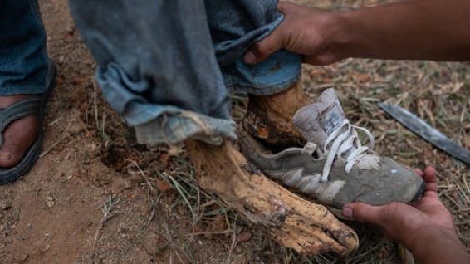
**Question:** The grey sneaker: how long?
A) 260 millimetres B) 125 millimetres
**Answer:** A)

